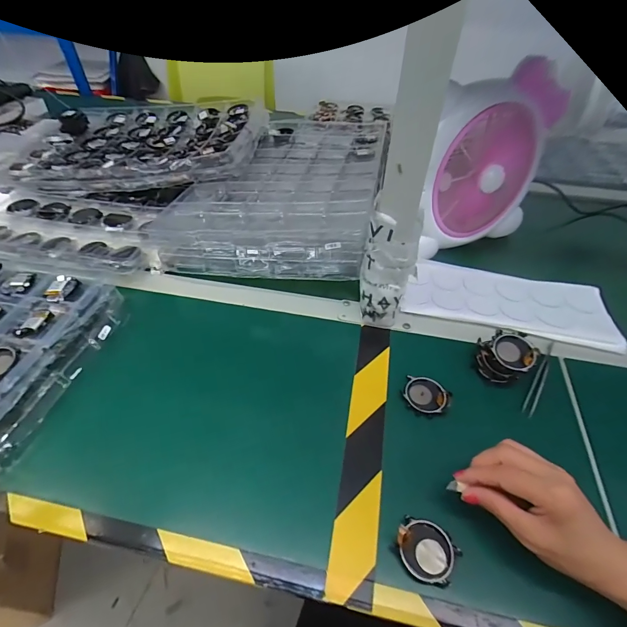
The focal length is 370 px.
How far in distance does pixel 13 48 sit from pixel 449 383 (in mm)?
2420

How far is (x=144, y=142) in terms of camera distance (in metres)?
0.72

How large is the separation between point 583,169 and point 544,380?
0.63 metres

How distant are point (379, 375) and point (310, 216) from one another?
0.23 meters

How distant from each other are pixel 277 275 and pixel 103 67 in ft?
6.26

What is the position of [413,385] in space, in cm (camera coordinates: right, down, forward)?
(11.6, 8.3, 42.3)

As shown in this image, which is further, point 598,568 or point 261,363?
point 261,363

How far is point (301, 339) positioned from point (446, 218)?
0.30 metres

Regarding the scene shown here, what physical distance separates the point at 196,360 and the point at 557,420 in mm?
448

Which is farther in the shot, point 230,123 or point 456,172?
point 230,123

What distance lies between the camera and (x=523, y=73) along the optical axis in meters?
0.49

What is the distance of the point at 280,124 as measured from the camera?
77.7 centimetres

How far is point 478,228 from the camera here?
0.60m

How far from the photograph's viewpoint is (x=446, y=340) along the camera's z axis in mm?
468

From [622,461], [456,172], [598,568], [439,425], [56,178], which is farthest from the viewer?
[56,178]

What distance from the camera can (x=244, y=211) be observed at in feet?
1.75

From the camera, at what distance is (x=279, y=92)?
1373 millimetres

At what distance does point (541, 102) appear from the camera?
49.5 cm

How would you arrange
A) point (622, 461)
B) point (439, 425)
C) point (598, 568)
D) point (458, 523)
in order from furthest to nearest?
point (622, 461)
point (439, 425)
point (458, 523)
point (598, 568)

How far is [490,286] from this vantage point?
54.6 cm

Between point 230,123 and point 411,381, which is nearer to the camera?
point 411,381

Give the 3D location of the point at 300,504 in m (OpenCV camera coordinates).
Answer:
(-0.016, 0.233, 0.446)

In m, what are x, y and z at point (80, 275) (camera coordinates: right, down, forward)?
(-0.308, -0.050, 0.483)
